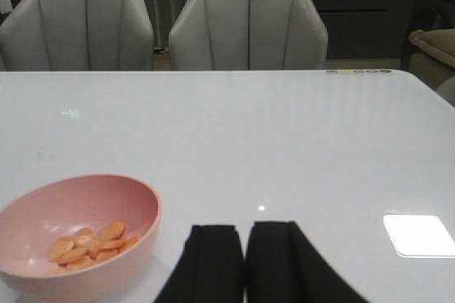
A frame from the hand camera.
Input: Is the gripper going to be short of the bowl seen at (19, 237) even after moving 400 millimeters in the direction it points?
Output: nope
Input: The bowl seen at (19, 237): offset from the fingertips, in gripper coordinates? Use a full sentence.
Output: Move 176 millimeters to the left, 115 millimeters down and 182 millimeters forward.
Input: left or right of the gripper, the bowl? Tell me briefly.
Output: Left, no doubt.
